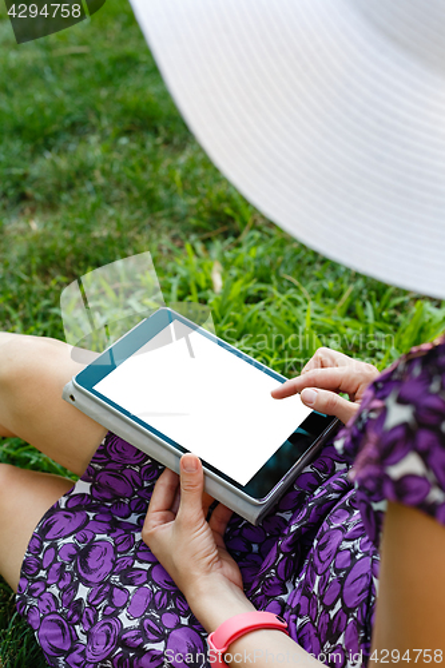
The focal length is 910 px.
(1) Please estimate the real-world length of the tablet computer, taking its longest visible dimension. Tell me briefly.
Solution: Around 0.21 metres, longest side.
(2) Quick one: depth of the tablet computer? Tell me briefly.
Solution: That's 0.85 metres.
